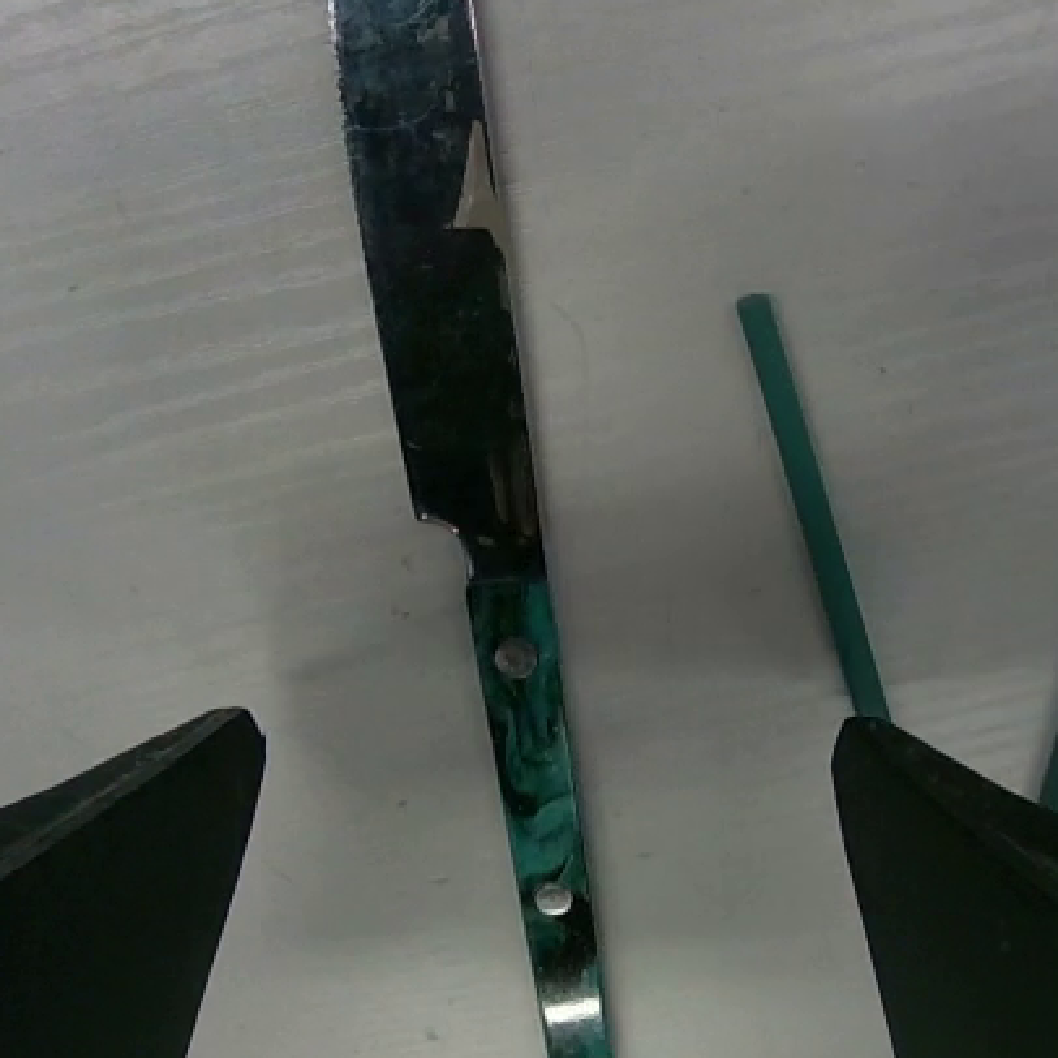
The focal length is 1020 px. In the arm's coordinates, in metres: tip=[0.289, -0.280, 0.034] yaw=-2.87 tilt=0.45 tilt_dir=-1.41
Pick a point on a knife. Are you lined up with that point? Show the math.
Knife: at (405, 35)
Going straight down, the gripper lands at: (543, 712)
Gap right in the picture ≈ -0.014 m
Gap up in the picture ≈ 0.090 m
Picture right, in the arm's axes = (cos(yaw), sin(yaw)) = (cos(-2.87), sin(-2.87)) = (-0.963, -0.268)
Picture up, in the arm's axes = (-sin(yaw), cos(yaw)) = (0.268, -0.963)
Move = gap right · picture right + gap up · picture up = -0.014 · (-0.963, -0.268) + 0.090 · (0.268, -0.963) = (0.038, -0.083) m
Target = tip + move = (0.289, -0.280) + (0.038, -0.083) = (0.327, -0.363) m
Length of the move = √(0.038² + (-0.083)²) = 0.091 m
Lined up (within 0.02 m)? 0.091 ≥ 0.02, so no
